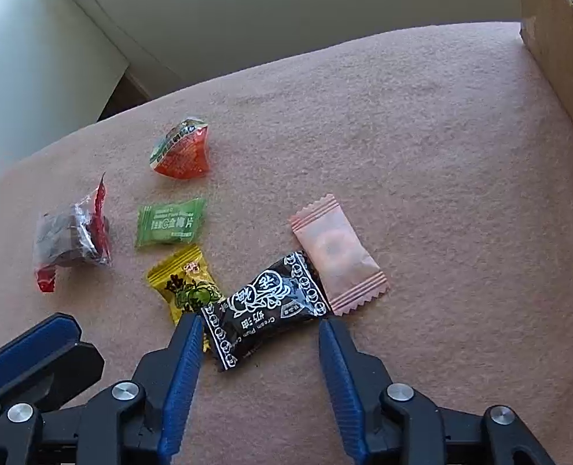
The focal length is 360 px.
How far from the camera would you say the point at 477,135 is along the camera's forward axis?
0.14 metres

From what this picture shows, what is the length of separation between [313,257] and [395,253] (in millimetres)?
32

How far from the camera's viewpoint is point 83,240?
17.0 cm

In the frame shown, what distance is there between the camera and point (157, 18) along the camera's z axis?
55.4 centimetres

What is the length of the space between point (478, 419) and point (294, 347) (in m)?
0.07

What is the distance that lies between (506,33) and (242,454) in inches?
9.55

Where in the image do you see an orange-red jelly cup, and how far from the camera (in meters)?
(182,150), 0.183 meters

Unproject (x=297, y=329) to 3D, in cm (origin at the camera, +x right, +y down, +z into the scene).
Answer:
(0.4, 3.6, 13.0)

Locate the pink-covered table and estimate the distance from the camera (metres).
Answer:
(457, 158), 0.134 metres

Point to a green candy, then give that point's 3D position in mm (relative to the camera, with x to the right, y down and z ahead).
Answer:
(171, 222), at (-59, -5, 175)

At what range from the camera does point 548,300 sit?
9.6cm

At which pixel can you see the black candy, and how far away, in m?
(269,306), 0.130 m

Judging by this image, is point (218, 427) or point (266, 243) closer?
point (218, 427)

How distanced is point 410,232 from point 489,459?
0.09m

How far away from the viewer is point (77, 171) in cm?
25.4

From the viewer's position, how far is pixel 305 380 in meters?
0.12

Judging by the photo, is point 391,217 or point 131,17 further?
point 131,17

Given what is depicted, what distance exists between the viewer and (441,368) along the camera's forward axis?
0.10 m

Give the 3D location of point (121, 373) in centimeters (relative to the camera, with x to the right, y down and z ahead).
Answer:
(-7.8, 6.9, 14.9)

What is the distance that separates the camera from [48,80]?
484 mm

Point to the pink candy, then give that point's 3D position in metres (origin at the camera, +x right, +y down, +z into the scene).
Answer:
[338, 259], at (0.020, 0.010, 0.132)

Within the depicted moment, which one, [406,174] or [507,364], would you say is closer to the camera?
[507,364]
